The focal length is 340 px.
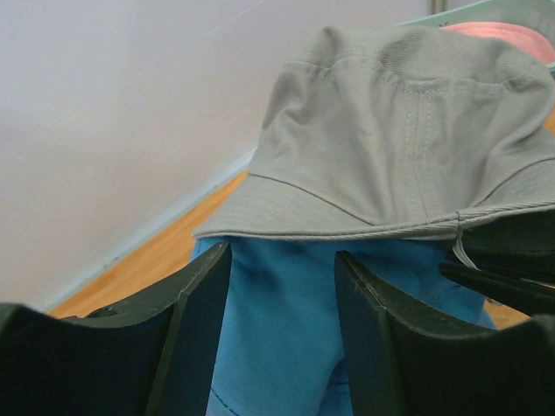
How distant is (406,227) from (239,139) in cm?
58.4

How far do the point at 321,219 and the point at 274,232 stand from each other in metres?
0.03

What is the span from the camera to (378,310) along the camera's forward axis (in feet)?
0.26

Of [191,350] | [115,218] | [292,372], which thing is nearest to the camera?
[191,350]

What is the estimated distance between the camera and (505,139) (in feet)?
0.51

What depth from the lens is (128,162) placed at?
56.6 centimetres

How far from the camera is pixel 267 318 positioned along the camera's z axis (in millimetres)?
156

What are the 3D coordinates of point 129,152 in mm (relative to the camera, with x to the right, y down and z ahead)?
(-241, -90, 558)

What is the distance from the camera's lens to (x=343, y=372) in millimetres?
150

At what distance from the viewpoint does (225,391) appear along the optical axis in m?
0.15

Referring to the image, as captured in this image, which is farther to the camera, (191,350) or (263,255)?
(263,255)

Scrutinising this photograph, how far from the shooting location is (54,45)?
0.44 metres

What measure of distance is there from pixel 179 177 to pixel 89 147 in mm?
158

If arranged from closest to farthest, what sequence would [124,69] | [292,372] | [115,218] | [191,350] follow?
[191,350] < [292,372] < [124,69] < [115,218]

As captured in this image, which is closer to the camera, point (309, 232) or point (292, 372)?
point (309, 232)

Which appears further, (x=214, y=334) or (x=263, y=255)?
(x=263, y=255)

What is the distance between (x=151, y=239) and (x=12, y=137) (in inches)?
10.16

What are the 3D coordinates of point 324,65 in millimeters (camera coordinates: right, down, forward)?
(27, -81, 194)

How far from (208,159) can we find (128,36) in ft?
0.79

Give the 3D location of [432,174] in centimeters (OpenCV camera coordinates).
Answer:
(7.3, -1.6, 15.8)

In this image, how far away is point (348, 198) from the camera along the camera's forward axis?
0.518 feet

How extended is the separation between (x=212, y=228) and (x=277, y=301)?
4.5cm

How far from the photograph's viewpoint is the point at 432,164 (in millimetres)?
160
